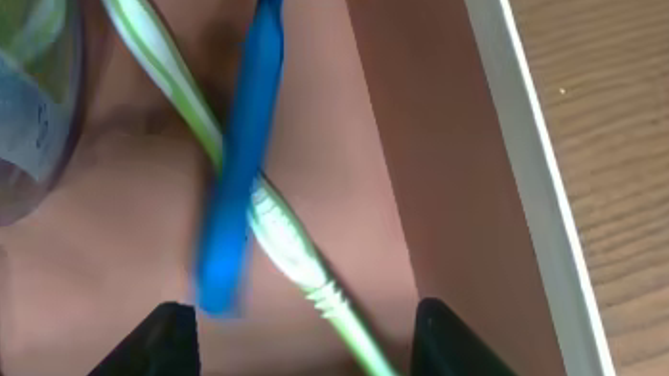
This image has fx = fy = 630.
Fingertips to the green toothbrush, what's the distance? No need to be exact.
10 cm
